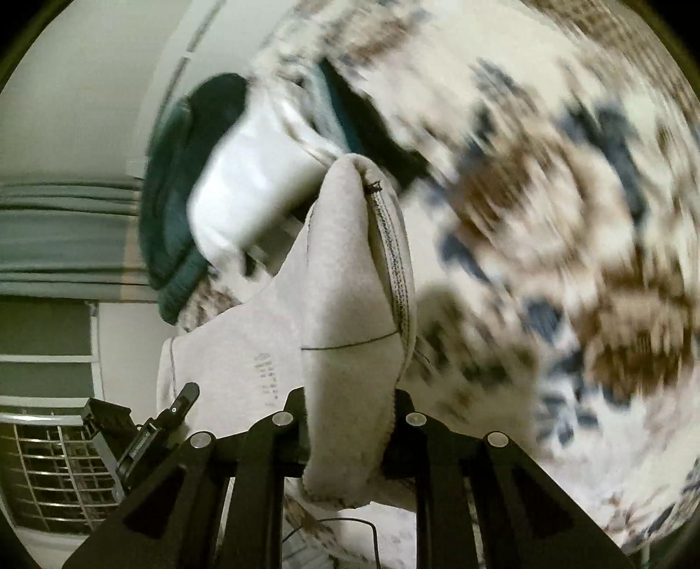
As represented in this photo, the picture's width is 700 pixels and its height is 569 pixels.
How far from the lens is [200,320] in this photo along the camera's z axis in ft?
2.513

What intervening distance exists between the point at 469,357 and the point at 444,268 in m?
0.098

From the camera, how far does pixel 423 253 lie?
0.293 m

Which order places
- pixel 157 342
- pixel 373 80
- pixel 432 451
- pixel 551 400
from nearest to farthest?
pixel 432 451, pixel 551 400, pixel 373 80, pixel 157 342

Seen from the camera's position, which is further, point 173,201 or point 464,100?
point 173,201

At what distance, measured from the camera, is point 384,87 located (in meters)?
0.295

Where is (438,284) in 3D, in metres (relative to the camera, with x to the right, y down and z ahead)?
(0.097, -0.015, 0.281)

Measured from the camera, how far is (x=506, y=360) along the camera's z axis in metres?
0.229

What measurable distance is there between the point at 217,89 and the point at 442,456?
102.3 cm

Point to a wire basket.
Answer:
[48, 473]

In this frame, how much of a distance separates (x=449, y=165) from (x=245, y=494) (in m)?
0.330

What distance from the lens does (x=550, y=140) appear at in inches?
7.26

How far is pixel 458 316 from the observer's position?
0.266 m

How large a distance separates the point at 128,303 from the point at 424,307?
1523 mm

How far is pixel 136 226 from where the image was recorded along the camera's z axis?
1199 mm

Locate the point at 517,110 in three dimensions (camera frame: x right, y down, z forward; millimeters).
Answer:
(191, -212, 202)

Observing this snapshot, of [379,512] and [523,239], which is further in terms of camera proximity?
[379,512]

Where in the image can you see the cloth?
[341, 272]

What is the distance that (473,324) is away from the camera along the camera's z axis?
0.834 ft
